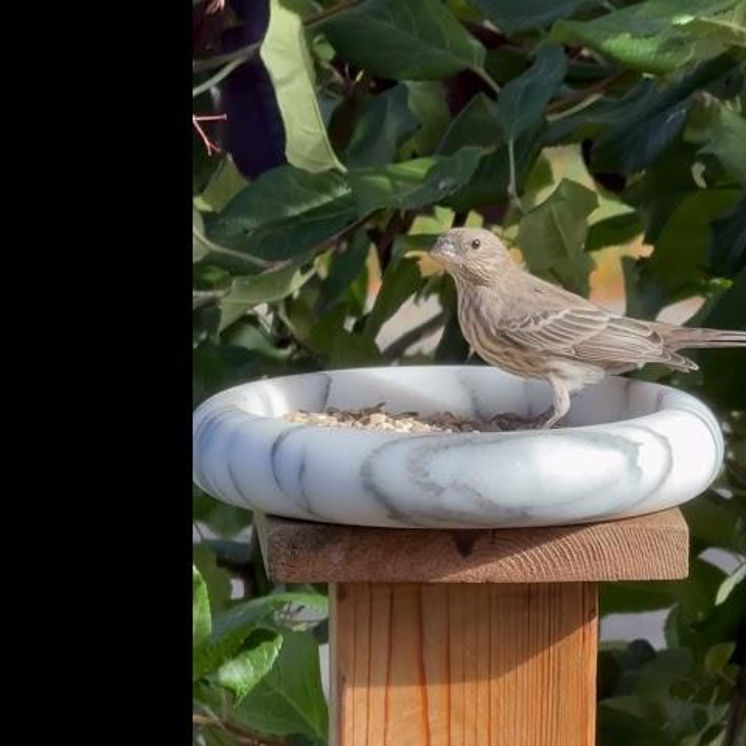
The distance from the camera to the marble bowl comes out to 34.4in.
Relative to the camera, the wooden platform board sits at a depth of 35.5in.
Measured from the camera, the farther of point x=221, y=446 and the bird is the bird.
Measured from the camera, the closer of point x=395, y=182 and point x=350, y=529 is point x=350, y=529.
